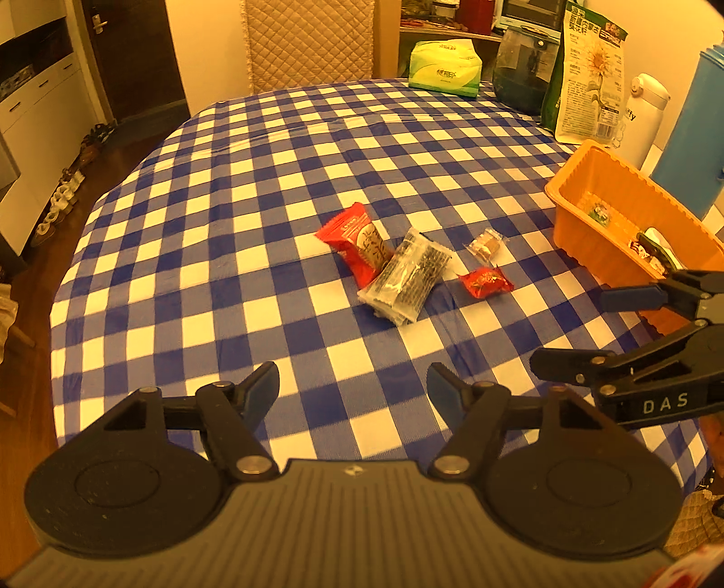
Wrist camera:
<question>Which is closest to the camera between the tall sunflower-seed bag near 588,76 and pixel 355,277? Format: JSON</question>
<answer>{"result": "pixel 355,277"}</answer>
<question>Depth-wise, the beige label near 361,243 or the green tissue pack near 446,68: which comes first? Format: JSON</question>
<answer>{"result": "beige label"}</answer>
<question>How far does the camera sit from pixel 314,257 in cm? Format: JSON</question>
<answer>{"result_cm": 29.8}</answer>
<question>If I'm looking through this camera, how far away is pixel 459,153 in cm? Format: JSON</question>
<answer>{"result_cm": 41.3}</answer>
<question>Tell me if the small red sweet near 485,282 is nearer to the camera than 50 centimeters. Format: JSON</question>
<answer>{"result": true}</answer>
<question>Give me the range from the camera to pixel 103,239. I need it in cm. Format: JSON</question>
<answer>{"result_cm": 31.8}</answer>
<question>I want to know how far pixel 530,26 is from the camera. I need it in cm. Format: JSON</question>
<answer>{"result_cm": 88.9}</answer>
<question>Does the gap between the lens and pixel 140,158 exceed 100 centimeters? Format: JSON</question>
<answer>{"result": true}</answer>
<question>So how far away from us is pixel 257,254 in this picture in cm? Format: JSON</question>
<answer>{"result_cm": 29.9}</answer>
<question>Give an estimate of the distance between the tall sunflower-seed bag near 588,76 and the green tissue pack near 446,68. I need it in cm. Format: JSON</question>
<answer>{"result_cm": 26.9}</answer>
